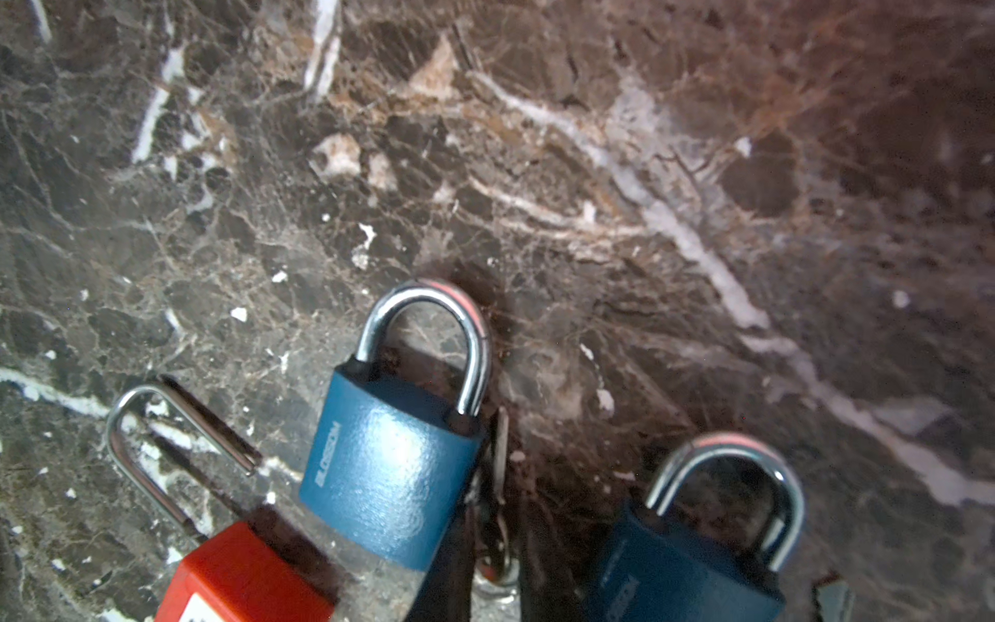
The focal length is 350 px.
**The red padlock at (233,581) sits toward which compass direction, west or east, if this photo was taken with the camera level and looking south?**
East

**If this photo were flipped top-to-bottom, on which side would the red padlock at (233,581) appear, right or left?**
Left

